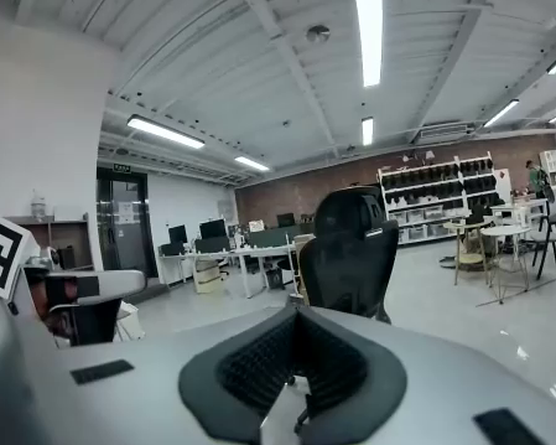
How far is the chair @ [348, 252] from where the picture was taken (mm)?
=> Roughly 601 mm from the viewpoint.
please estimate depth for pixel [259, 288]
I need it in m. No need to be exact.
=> Looks like 3.29 m.
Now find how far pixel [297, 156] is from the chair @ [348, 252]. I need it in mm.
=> Approximately 4720 mm.
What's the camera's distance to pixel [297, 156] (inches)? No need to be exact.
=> Its depth is about 194 in.
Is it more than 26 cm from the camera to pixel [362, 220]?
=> yes
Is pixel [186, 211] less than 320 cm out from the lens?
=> no
